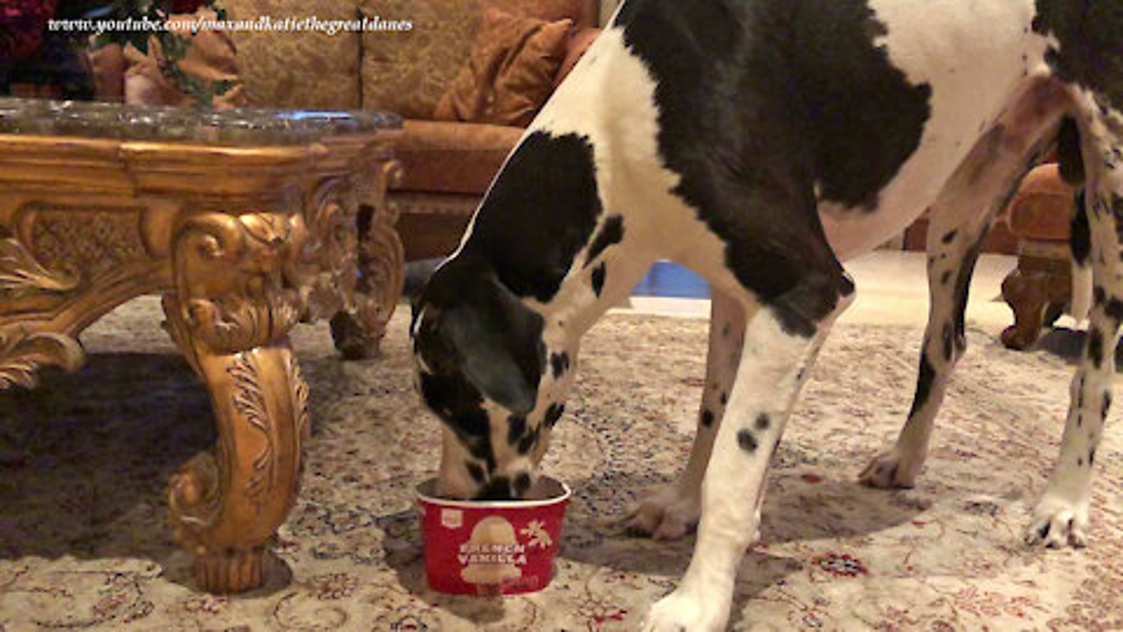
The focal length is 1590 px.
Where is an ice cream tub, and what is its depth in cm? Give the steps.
Location: (492, 541)
Edge pixels: (426, 551), (560, 530)
Span in pixels = sqrt((560 - 426)**2 + (551 - 530)**2) = 136 px
Real span ~ 15.5 cm
Depth = focal length * real span / span in pixels = 1590 * 15.5 / 136 = 181.2 cm
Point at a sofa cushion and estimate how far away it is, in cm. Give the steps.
Location: (506, 71)
Edge pixels: (438, 120), (567, 19)
Span in pixels = sqrt((567 - 438)**2 + (120 - 19)**2) = 164 px
Real span ~ 37.5 cm
Depth = focal length * real span / span in pixels = 1590 * 37.5 / 164 = 363.6 cm
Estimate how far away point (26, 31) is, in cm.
210.0
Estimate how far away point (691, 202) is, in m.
1.73
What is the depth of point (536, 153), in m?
1.79
